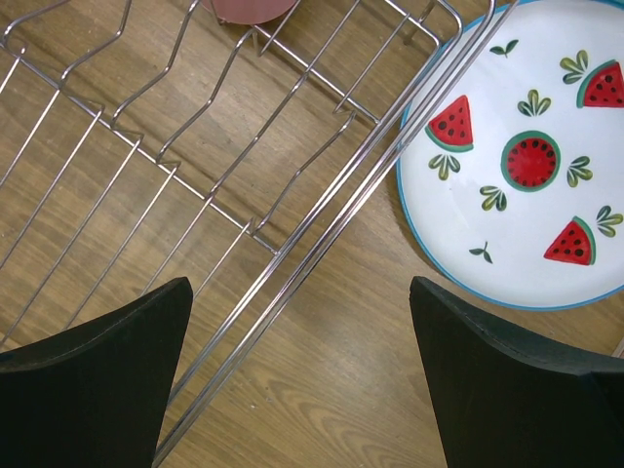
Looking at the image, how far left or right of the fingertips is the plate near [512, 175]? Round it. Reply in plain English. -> From here, 15 centimeters to the right.
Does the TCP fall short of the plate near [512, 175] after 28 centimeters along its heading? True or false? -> false
